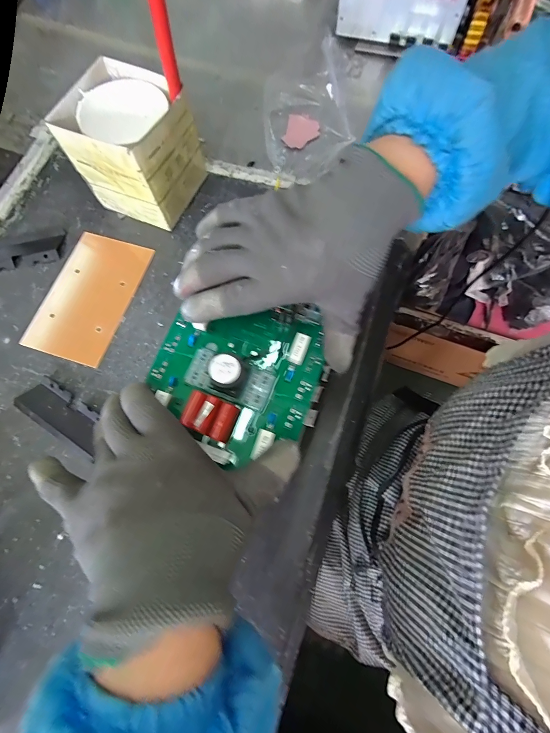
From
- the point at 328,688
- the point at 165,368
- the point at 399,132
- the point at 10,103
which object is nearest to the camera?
the point at 399,132

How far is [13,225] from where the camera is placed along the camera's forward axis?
42.6 cm

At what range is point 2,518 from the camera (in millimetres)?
313

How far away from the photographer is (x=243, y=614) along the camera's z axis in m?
0.28

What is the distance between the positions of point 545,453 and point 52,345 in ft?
1.48

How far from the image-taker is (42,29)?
57.2 cm

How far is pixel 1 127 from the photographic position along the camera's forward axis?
491mm

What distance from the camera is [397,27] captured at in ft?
1.59

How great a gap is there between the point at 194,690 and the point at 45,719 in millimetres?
60

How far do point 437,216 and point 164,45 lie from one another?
0.30m

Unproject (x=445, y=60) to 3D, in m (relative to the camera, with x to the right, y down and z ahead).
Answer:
(0.100, -0.180, 0.189)

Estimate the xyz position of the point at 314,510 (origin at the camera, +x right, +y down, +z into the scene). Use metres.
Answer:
(0.037, 0.136, 0.304)

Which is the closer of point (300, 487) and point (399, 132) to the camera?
point (399, 132)

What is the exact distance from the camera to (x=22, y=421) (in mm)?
341

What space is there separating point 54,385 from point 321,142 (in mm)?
470

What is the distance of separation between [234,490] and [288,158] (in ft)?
1.47

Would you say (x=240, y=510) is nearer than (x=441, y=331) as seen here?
Yes

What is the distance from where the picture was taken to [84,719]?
4.93 inches

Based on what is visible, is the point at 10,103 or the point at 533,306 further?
the point at 533,306

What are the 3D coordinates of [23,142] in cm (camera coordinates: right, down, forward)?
(-37.5, -33.3, 47.7)

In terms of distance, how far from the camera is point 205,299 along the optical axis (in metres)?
0.23

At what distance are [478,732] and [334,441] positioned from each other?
20.5cm

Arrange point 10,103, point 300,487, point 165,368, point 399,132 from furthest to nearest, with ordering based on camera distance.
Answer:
point 10,103, point 300,487, point 165,368, point 399,132
